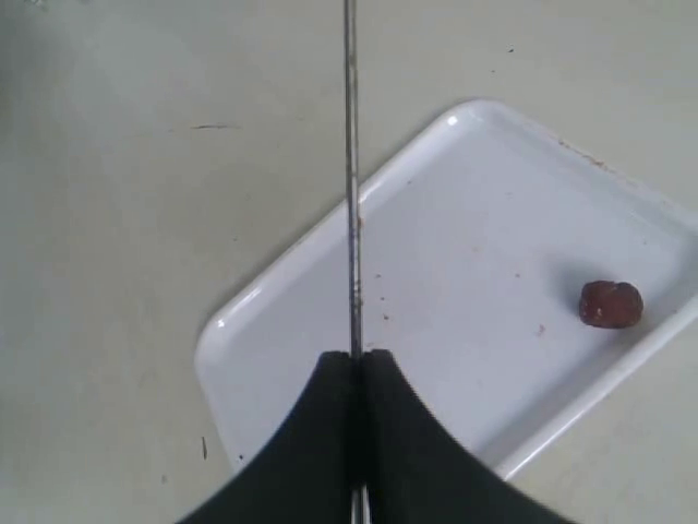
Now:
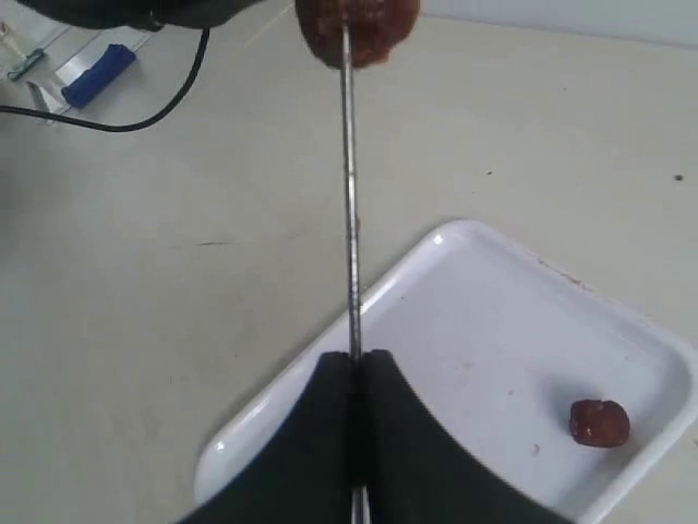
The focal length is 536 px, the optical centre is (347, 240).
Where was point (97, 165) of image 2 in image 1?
[87, 45]
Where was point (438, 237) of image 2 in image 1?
[452, 118]
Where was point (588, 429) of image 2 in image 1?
[598, 310]
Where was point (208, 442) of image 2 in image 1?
[209, 319]
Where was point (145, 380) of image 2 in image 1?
[144, 263]
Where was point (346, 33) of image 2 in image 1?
out of view
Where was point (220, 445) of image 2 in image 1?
[221, 323]
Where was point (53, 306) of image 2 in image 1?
[49, 190]
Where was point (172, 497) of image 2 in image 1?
[174, 371]
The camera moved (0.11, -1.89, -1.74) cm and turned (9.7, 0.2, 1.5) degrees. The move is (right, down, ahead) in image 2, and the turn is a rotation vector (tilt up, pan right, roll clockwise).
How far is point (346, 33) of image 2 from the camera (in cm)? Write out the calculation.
In image 1: out of view, so can't triangulate
Depth ≈ 10.2 cm
